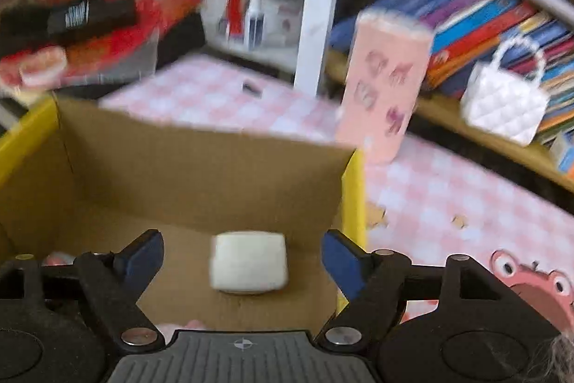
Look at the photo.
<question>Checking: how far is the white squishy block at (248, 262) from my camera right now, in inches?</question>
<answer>About 9.5 in</answer>
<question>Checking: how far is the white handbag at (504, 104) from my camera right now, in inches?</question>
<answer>About 14.0 in</answer>
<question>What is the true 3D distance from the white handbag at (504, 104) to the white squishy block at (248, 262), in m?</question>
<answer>About 0.385 m</answer>
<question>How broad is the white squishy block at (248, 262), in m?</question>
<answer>About 0.056 m</answer>
